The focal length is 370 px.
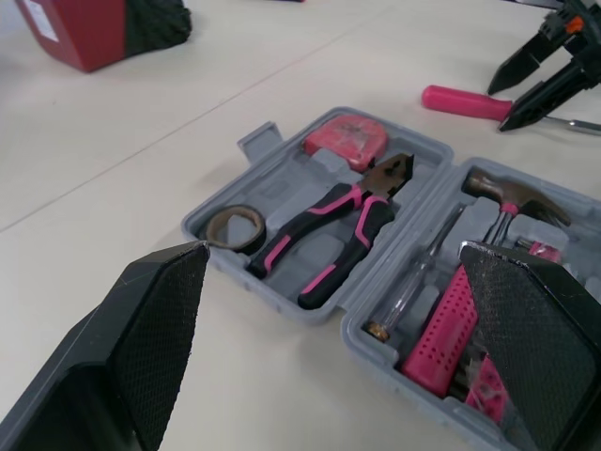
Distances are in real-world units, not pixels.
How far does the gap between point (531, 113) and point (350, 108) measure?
16.6 centimetres

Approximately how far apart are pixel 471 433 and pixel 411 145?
0.737 ft

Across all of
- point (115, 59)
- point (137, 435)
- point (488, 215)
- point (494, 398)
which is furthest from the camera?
point (115, 59)

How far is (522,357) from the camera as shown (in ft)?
0.25

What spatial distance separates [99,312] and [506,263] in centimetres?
8.3

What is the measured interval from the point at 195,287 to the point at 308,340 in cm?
13.4

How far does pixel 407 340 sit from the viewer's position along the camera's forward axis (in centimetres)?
20.6

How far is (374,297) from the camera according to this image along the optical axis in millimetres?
210

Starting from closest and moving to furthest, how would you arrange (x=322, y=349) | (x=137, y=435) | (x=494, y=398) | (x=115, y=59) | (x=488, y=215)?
(x=137, y=435) < (x=494, y=398) < (x=322, y=349) < (x=488, y=215) < (x=115, y=59)

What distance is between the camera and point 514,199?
0.27m

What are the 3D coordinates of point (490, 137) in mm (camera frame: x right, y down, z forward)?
(176, -83, 347)

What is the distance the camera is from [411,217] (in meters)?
0.25

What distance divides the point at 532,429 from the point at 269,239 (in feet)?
0.64

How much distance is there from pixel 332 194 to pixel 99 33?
364 mm

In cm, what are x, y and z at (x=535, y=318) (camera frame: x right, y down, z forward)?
(4.5, 1.8, 7.1)

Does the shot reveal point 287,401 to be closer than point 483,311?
No

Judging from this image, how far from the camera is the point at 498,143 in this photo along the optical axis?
1.116 ft

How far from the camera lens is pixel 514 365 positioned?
7.8 centimetres

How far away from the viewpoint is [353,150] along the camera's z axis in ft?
0.99

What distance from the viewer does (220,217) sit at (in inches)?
10.28

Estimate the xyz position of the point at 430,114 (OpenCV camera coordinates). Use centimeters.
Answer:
(12.8, -11.4, 37.5)

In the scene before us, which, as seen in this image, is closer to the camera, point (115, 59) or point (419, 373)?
point (419, 373)

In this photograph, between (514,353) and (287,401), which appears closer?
(514,353)
